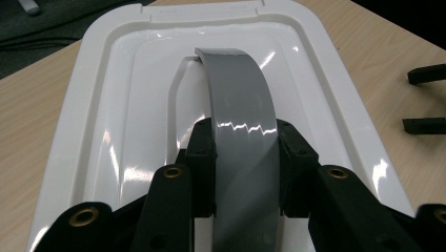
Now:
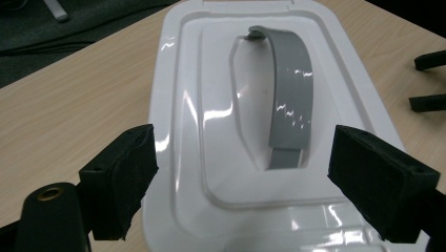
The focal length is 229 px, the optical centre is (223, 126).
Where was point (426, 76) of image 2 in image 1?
[420, 91]
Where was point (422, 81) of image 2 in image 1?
[415, 97]
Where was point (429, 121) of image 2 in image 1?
[424, 144]
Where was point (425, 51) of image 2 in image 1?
[418, 63]
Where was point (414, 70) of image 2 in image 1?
[408, 84]
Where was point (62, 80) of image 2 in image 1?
[9, 103]
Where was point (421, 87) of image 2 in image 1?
[414, 104]
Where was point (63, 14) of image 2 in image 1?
[34, 6]
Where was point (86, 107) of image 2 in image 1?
[37, 137]
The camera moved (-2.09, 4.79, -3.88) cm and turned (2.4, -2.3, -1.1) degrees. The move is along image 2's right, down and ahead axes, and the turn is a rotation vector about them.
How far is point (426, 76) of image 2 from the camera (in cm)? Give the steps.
In image 1: (420, 91)
Lens distortion: small
Corrected for the turn = (420, 91) rotated by (-2.4, 2.3, 1.1) degrees = (436, 104)
Disparity in y = 104 − 76 = 28 px
Pixels from centre = 104 − 126 = -22 px
Depth = (focal length × move down − pixels from centre × move ahead) / disparity = (229 × 4.79 − (-22) × (-3.88)) / 28 = (1096.91 − 85.36) / 28 = 1011.55 / 28 = 36.1 cm
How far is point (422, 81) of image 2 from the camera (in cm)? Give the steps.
In image 1: (415, 97)
Lens distortion: small
Corrected for the turn = (415, 97) rotated by (-2.4, 2.3, 1.1) degrees = (431, 110)
Disparity in y = 110 − 81 = 29 px
Pixels from centre = 110 − 126 = -16 px
Depth = (focal length × move down − pixels from centre × move ahead) / disparity = (229 × 4.79 − (-16) × (-3.88)) / 29 = (1096.91 − 62.08) / 29 = 1034.83 / 29 = 35.7 cm
